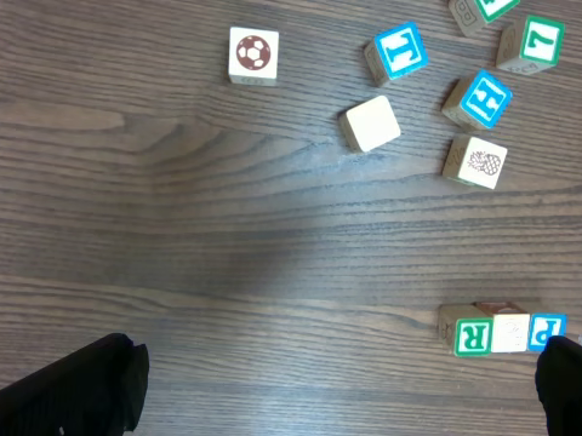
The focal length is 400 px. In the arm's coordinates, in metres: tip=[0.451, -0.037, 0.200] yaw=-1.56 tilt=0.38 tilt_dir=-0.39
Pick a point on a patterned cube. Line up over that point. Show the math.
Patterned cube: pixel (394, 52)
Where the gripper would land: (284, 234)
Error right in the image ≈ 0.071 m
Error up in the image ≈ 0.126 m
Image right, in the arm's axes = (cos(yaw), sin(yaw)) = (cos(-1.56), sin(-1.56)) = (0.011, -1.000)
Image up, in the arm's axes = (-sin(yaw), cos(yaw)) = (1.000, 0.011)
Move = error right × image right + error up × image up = 0.071 × (0.011, -1.000) + 0.126 × (1.000, 0.011) = (0.127, -0.070) m
New position = tip + move = (0.451, -0.037) + (0.127, -0.070) = (0.578, -0.107) m
Length of the move = √(0.127² + (-0.070)²) = 0.145 m
Lined up before moving (within 0.02 m)? 0.145 ≥ 0.02, so no
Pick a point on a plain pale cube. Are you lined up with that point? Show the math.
Plain pale cube: pixel (367, 121)
Where the gripper would land: (284, 234)
Error right in the image ≈ 0.054 m
Error up in the image ≈ 0.080 m
Image right, in the arm's axes = (cos(yaw), sin(yaw)) = (cos(-1.56), sin(-1.56)) = (0.011, -1.000)
Image up, in the arm's axes = (-sin(yaw), cos(yaw)) = (1.000, 0.011)
Move = error right × image right + error up × image up = 0.054 × (0.011, -1.000) + 0.080 × (1.000, 0.011) = (0.081, -0.053) m
New position = tip + move = (0.451, -0.037) + (0.081, -0.053) = (0.532, -0.090) m
Length of the move = √(0.081² + (-0.053)²) = 0.097 m
Lined up (within 0.02 m)? 0.097 ≥ 0.02, so no
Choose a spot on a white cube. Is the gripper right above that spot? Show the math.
White cube: pixel (255, 46)
Where the gripper would land: (284, 234)
Error right in the image ≈ -0.020 m
Error up in the image ≈ 0.125 m
Image right, in the arm's axes = (cos(yaw), sin(yaw)) = (cos(-1.56), sin(-1.56)) = (0.011, -1.000)
Image up, in the arm's axes = (-sin(yaw), cos(yaw)) = (1.000, 0.011)
Move = error right × image right + error up × image up = -0.020 × (0.011, -1.000) + 0.125 × (1.000, 0.011) = (0.125, 0.021) m
New position = tip + move = (0.451, -0.037) + (0.125, 0.021) = (0.576, -0.016) m
Length of the move = √(0.125² + 0.021²) = 0.127 m
Lined up (within 0.02 m)? 0.127 ≥ 0.02, so no
